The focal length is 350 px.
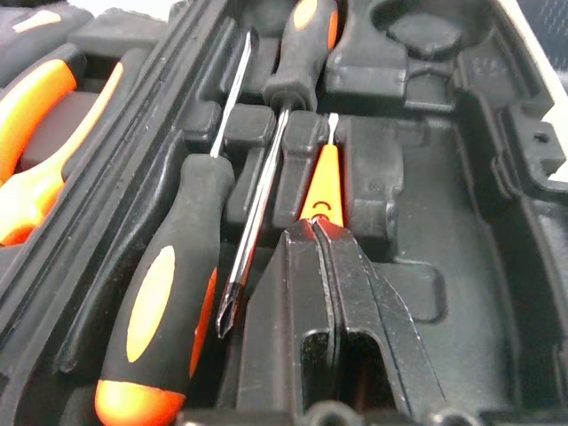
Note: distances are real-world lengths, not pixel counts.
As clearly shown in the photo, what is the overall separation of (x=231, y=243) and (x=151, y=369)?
48 millimetres

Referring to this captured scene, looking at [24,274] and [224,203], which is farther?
[224,203]

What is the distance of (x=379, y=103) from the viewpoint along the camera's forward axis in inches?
5.99

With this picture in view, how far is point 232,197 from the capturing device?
0.12 metres

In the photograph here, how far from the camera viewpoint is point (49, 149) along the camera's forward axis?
134mm

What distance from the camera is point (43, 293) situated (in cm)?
9.1

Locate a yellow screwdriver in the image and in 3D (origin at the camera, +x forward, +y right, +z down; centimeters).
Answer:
(323, 181), at (11.7, 1.3, -1.1)

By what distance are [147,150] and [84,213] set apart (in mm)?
29

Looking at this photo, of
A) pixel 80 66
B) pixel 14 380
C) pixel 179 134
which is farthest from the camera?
pixel 80 66

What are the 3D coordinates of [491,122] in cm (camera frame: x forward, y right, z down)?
(13.0, 7.8, -3.5)

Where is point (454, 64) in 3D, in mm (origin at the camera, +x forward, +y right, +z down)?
(155, 77, -67)

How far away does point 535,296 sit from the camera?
0.10m

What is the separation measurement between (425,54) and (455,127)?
42 millimetres

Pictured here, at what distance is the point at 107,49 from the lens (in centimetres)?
16.7

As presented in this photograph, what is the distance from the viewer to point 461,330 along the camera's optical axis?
0.10 m

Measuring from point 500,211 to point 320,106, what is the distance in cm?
8.4

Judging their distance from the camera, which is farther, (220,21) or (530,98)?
(220,21)

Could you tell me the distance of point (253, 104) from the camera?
0.527ft
